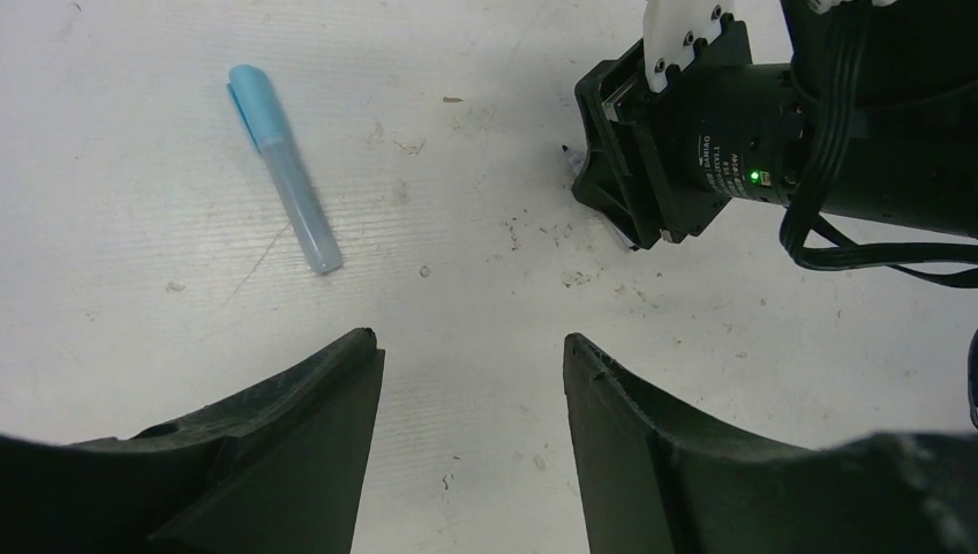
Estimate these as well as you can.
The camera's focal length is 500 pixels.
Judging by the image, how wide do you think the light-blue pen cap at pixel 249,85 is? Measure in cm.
2.1 cm
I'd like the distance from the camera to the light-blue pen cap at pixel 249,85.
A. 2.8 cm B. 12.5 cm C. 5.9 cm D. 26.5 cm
D.
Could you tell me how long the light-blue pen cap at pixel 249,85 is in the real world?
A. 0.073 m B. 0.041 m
B.
